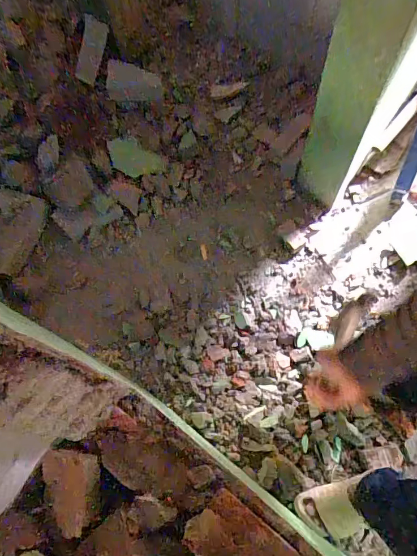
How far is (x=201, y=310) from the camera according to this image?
53.76 inches

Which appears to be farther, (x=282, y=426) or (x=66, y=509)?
(x=282, y=426)

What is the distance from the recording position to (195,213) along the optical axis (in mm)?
1509

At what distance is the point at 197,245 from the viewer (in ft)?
4.832

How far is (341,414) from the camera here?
1.170 meters

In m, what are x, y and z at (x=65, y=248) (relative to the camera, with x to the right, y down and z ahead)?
(-0.514, -0.097, 1.449)

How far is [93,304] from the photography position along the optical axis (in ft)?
4.447

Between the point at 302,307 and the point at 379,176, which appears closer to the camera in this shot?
the point at 302,307

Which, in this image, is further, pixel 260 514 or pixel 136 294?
pixel 136 294

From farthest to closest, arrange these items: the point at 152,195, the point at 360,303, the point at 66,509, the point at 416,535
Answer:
the point at 152,195
the point at 360,303
the point at 416,535
the point at 66,509

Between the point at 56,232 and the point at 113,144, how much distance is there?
38.6 centimetres

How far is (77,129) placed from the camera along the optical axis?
148.5 cm

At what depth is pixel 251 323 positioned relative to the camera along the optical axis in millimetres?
1330

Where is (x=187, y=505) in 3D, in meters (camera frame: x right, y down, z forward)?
(-0.036, 0.406, 0.669)

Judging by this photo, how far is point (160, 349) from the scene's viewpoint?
1303mm

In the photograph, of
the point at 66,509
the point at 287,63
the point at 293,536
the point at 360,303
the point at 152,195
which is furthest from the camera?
the point at 152,195

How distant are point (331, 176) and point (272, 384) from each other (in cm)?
80.9

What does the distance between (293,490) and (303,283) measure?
67.5cm

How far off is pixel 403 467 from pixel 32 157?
1595 mm

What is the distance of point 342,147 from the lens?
133.9cm

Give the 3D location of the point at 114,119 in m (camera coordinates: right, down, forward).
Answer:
(-0.336, -0.554, 1.473)

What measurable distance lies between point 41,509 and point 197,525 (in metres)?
0.306

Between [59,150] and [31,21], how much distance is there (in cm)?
47.9
